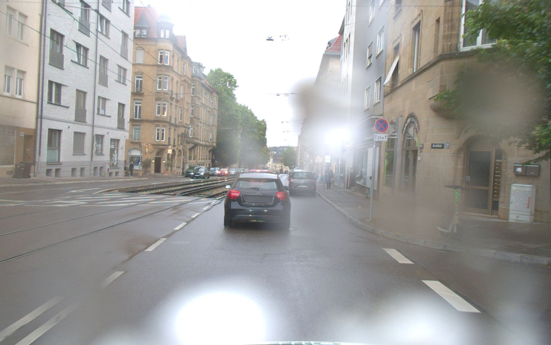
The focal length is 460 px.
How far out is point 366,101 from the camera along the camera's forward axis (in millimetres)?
31691

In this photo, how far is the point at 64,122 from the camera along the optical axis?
36.6 m

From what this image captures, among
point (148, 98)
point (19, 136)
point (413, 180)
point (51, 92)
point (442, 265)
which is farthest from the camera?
point (148, 98)

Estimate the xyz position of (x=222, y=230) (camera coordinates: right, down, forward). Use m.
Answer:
(-1.46, 1.45, 11.69)

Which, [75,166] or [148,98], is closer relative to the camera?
[75,166]

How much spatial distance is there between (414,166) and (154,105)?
51771mm

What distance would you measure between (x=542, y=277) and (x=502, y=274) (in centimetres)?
56

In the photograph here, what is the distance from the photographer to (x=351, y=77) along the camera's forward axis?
32851 mm

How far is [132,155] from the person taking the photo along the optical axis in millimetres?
63958

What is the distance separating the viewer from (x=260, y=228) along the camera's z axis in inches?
458

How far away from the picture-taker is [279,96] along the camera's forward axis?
5806 centimetres

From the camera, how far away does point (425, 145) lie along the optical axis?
17.1 metres

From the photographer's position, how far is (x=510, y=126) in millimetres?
9573

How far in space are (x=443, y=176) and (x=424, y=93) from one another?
10.6 ft

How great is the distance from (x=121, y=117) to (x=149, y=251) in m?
44.2

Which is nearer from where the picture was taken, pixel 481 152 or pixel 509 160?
pixel 509 160

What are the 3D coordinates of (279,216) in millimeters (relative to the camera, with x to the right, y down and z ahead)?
(-16, 1111, 11639)

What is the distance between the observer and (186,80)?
7414 cm

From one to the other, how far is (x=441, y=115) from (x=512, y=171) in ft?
10.0

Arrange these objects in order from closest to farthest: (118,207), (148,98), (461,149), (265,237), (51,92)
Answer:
(265,237)
(461,149)
(118,207)
(51,92)
(148,98)

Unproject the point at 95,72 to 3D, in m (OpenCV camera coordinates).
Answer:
(-16.58, -8.28, 41.57)

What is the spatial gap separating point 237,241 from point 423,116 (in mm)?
10462

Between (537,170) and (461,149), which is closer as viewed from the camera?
(537,170)
